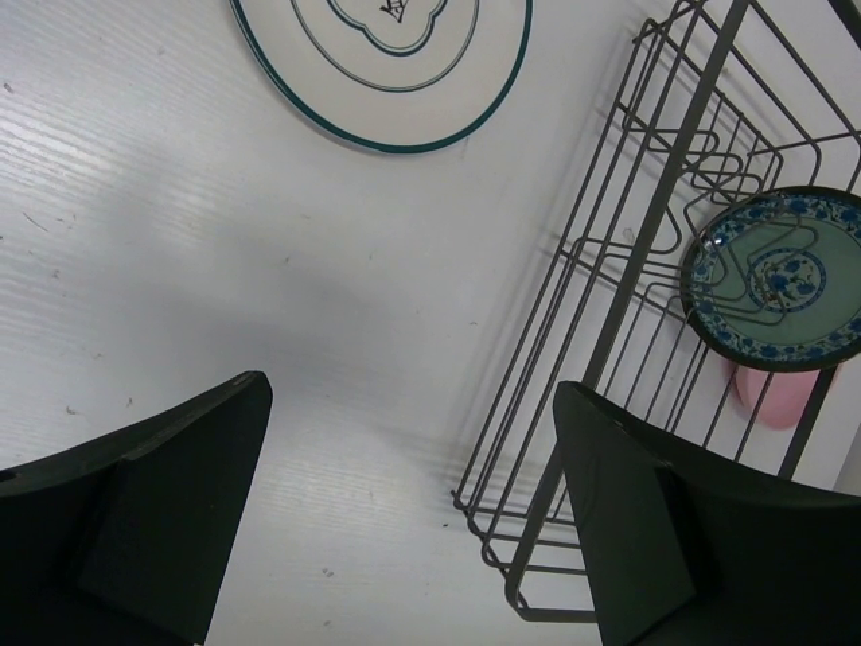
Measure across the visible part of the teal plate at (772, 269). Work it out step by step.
Actual span ~ 14.2 cm
Edge pixels: (770, 193), (770, 370)
Span in the image = 370 - 193 = 177 px
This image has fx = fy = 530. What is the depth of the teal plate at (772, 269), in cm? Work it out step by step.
Depth = focal length * actual span / span in the image = 530 * 14.2 / 177 = 42.5 cm
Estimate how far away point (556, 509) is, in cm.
44.1
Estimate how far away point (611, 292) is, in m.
0.422
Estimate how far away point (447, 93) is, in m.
0.314
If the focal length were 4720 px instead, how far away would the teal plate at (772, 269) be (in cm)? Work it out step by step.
Depth = focal length * actual span / span in the image = 4720 * 14.2 / 177 = 378.7 cm
